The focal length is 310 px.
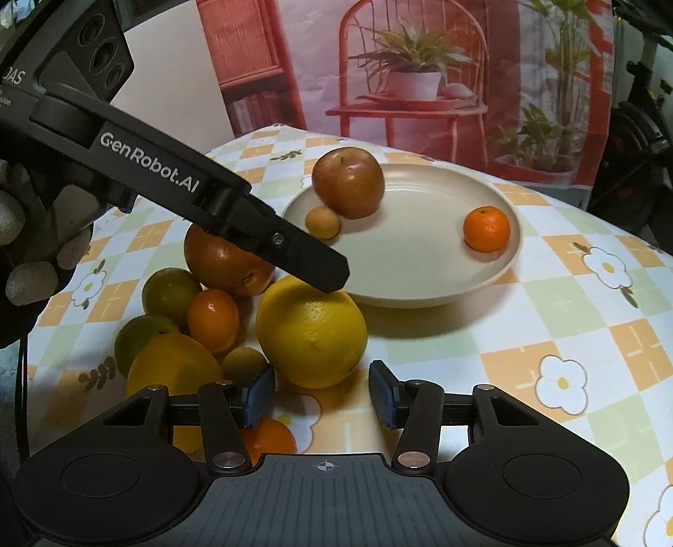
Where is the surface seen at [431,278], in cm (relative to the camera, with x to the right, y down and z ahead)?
(7.7, -1.1, 21.2)

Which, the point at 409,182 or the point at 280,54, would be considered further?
the point at 280,54

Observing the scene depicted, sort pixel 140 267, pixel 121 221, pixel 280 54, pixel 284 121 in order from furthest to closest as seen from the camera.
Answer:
1. pixel 284 121
2. pixel 280 54
3. pixel 121 221
4. pixel 140 267

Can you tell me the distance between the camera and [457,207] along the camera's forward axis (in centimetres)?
26.5

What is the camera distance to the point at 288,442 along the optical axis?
128 millimetres

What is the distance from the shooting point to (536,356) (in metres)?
0.16

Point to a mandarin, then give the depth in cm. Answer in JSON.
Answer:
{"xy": [487, 229], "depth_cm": 20.4}

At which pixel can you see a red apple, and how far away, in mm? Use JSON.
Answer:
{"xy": [348, 183], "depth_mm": 241}

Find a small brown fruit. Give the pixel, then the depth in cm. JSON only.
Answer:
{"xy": [322, 222], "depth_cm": 24.8}

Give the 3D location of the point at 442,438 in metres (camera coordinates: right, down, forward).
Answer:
(0.058, 0.070, 0.133)

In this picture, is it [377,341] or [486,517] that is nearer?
[486,517]

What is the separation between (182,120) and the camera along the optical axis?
1012 mm

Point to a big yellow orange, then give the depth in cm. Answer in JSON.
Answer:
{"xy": [311, 333], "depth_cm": 12.7}

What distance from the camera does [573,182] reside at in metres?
0.79

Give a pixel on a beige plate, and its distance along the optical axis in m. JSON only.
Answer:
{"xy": [421, 269], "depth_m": 0.221}

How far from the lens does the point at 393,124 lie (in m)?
0.77

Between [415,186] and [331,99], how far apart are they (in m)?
0.60

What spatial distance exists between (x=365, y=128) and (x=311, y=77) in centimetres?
21.0

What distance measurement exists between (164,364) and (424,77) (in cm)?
87.5

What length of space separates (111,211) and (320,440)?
1.702 ft

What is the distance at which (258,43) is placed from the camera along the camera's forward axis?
1.988ft

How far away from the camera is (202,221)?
0.276 ft
